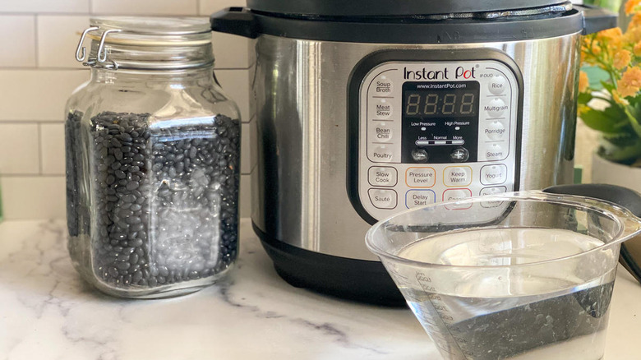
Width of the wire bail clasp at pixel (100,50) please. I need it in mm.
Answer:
~32 mm.
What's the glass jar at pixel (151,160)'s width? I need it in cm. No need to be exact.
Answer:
~13 cm.
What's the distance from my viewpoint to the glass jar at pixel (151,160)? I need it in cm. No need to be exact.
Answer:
~91 cm.
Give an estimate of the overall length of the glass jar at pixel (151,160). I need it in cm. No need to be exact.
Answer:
~22 cm.
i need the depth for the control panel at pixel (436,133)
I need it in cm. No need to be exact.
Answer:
~86 cm.
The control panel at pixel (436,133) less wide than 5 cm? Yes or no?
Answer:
No.
